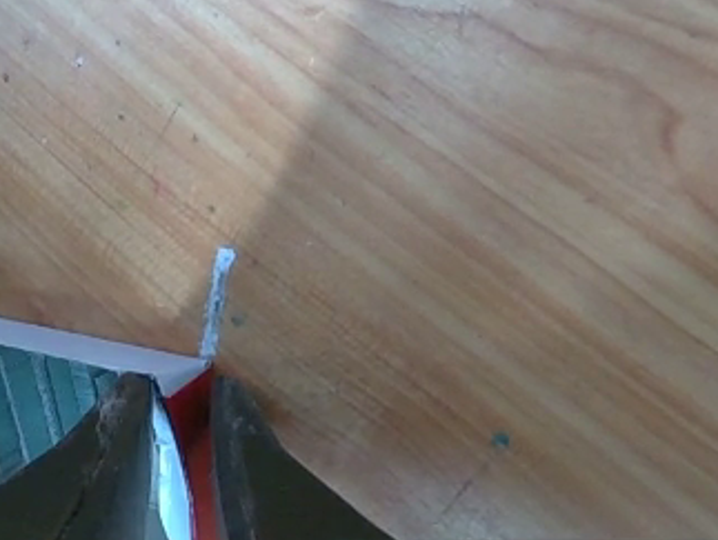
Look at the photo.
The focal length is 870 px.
Q: For this photo, is the spot at column 552, row 185 or the spot at column 18, row 261 closer to the camera?
A: The spot at column 552, row 185
Q: 0.06 m — is the spot at column 632, row 141 closer than that to the camera? (yes/no)
A: No
Q: Quick one: depth of the spot at column 463, row 132?
A: 0.113 m
Q: Guess how far the spot at column 594, row 212 is from the lens.
A: 0.108 m
